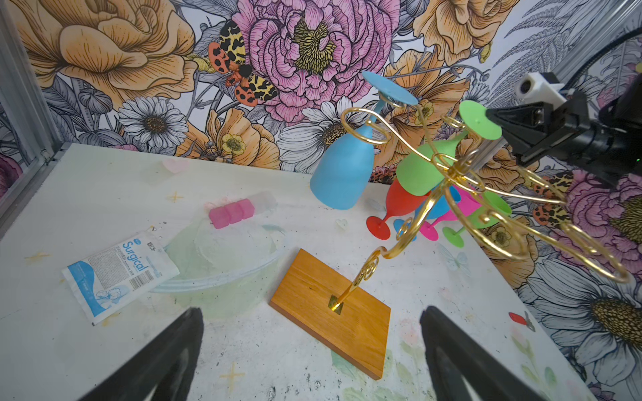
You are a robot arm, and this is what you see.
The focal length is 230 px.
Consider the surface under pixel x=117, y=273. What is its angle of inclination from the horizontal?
3 deg
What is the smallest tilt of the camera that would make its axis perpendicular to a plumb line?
40 deg
